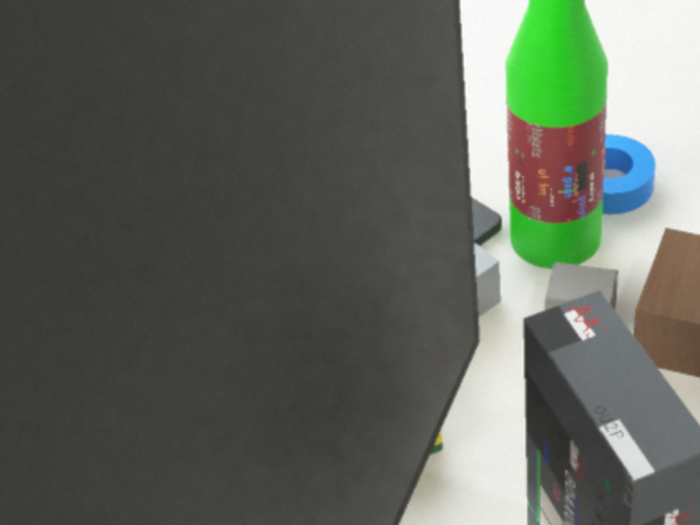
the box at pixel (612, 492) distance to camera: 49.4 centimetres
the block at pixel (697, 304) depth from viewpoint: 71.2 centimetres
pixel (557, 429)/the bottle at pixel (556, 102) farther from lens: the bottle at pixel (556, 102)
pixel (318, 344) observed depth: 43.1 centimetres
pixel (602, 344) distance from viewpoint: 51.7 centimetres
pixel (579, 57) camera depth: 70.5 centimetres
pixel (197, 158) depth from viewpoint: 32.8 centimetres
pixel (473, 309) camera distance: 61.5 centimetres
